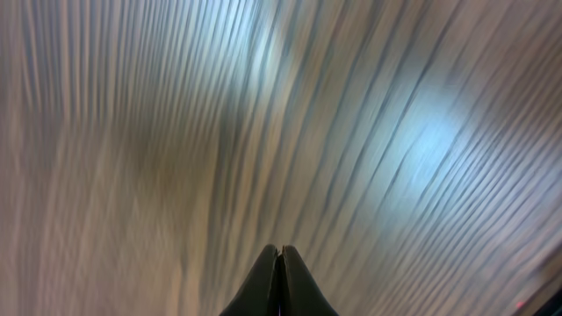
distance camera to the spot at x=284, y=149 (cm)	13.4
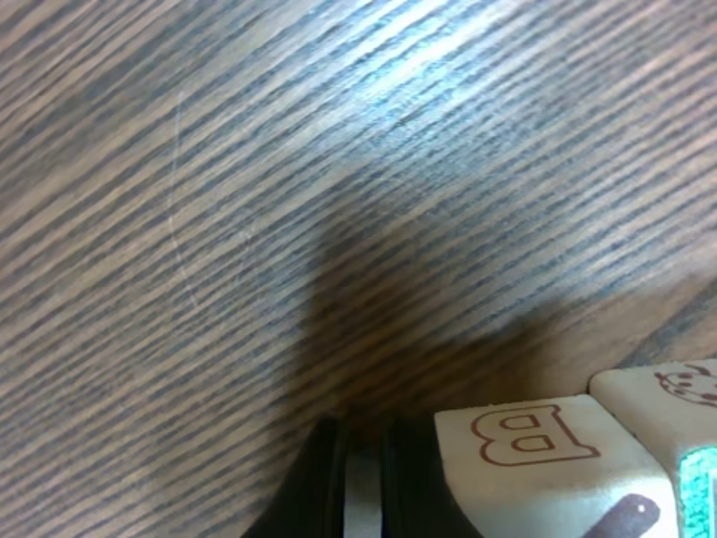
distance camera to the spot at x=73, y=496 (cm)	10.5
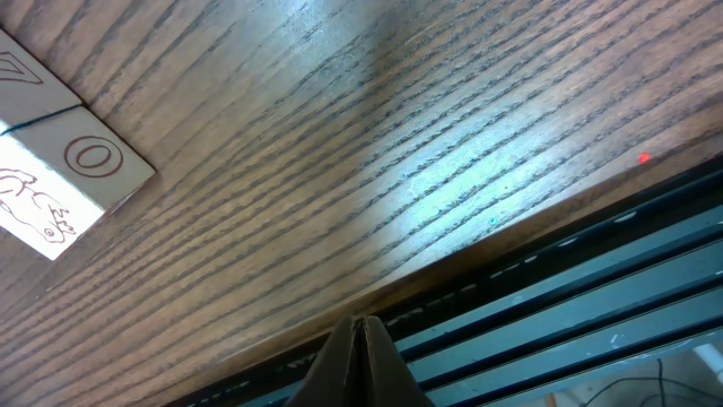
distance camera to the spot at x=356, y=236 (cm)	14.0
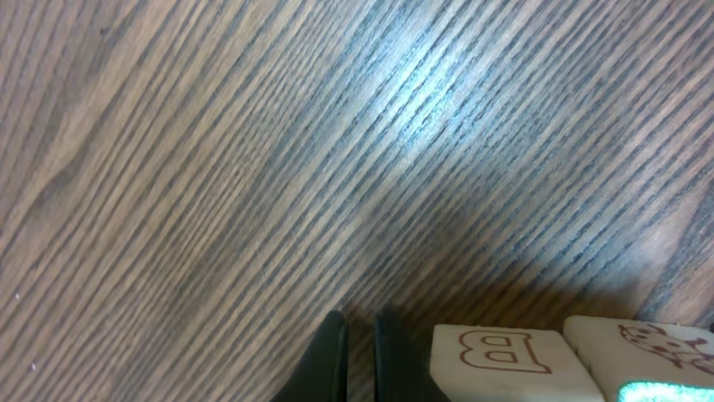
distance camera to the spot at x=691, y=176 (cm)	8.1
